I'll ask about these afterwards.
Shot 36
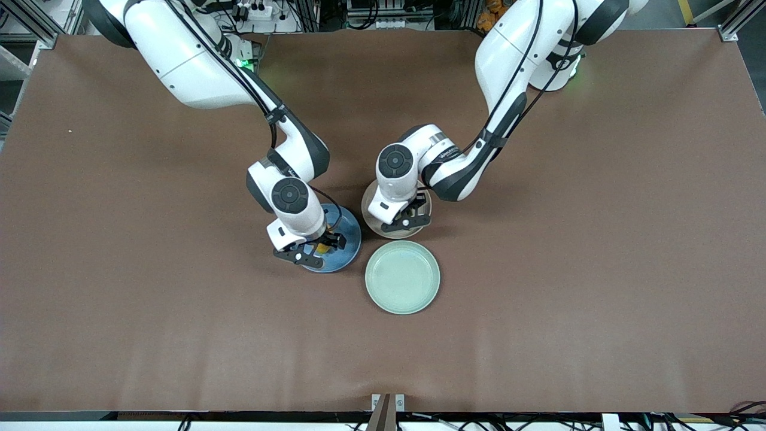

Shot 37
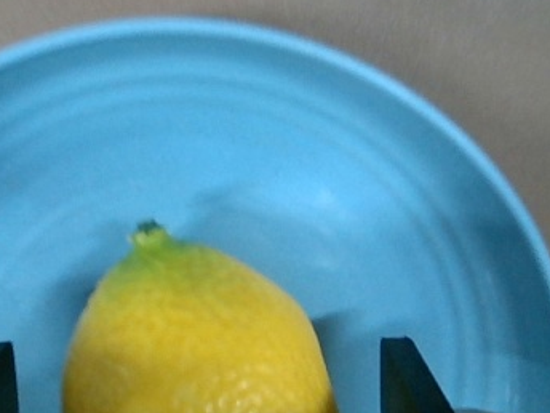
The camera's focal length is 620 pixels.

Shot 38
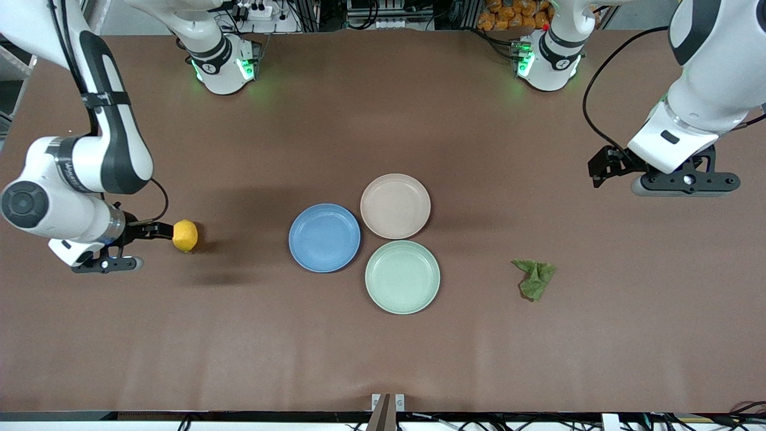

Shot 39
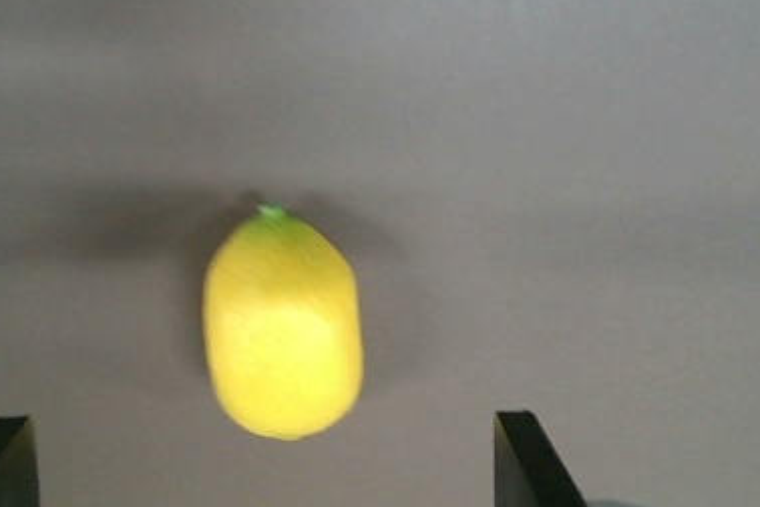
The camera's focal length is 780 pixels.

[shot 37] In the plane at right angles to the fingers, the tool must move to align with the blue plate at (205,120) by 0.2 centimeters to the right and 6.0 centimeters up.
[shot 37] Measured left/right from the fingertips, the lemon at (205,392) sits 0.3 centimeters to the right.
